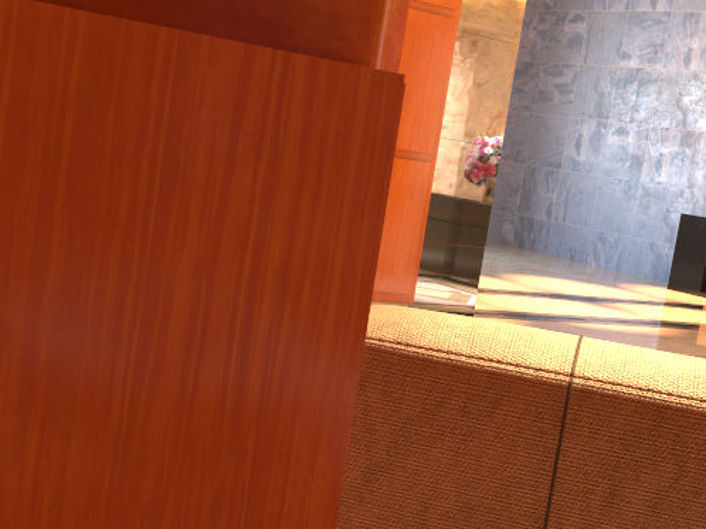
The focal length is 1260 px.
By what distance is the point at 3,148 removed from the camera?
0.38 meters

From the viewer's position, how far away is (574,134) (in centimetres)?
1663

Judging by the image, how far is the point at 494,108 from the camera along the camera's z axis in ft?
24.0

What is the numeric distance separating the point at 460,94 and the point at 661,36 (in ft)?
30.1

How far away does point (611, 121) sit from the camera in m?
16.1

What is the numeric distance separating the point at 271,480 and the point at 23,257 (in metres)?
0.13

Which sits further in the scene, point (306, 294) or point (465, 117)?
point (465, 117)

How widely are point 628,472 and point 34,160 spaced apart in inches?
27.2

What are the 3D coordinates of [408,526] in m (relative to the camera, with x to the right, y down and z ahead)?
(0.05, 0.22, 1.03)

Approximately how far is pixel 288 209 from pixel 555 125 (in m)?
16.8

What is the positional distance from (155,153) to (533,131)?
1712cm

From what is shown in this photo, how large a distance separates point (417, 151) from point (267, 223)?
6604mm

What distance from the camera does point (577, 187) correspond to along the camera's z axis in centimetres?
1651

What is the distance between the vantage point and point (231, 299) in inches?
17.1

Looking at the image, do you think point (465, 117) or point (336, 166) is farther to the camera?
point (465, 117)

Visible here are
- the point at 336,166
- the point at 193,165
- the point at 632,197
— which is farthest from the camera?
the point at 632,197

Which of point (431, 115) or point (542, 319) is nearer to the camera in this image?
point (431, 115)

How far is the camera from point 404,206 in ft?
23.0

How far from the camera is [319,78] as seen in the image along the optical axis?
440 millimetres

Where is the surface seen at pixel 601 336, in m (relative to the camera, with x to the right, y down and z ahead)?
(1.77, 0.52, 8.94)

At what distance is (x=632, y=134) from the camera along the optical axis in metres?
15.8

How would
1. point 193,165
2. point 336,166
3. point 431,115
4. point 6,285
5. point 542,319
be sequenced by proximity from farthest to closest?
point 542,319 > point 431,115 > point 336,166 > point 193,165 > point 6,285

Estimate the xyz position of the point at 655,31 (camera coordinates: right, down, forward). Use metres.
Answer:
(3.74, -2.87, 15.63)
